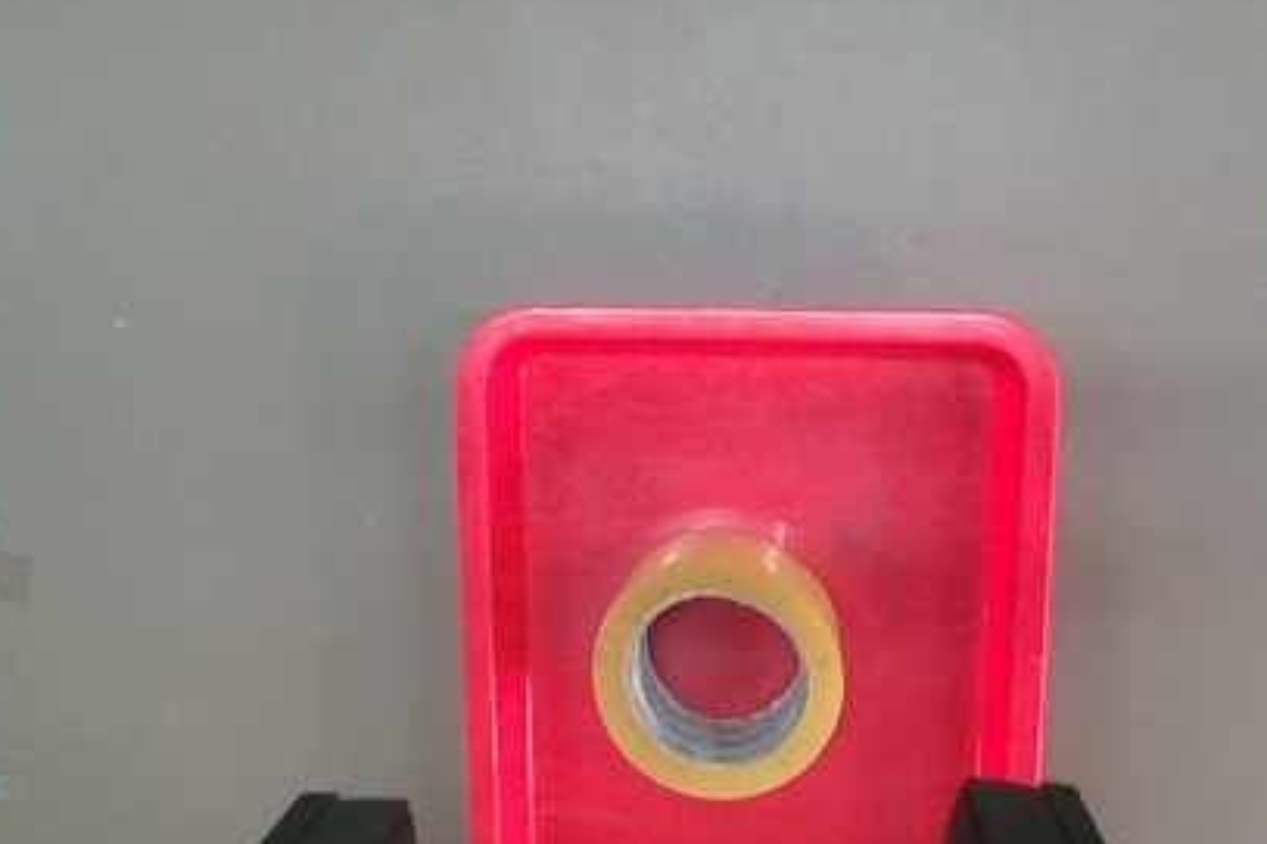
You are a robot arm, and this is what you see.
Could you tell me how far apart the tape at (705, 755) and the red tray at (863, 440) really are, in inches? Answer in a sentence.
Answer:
The estimated distance from the red tray at (863, 440) to the tape at (705, 755) is 6.3in.
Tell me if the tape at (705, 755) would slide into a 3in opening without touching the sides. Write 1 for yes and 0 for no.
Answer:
0
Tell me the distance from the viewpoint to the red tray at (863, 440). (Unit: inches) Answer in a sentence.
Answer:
The distance from the camera to the red tray at (863, 440) comes out to 22.0in.
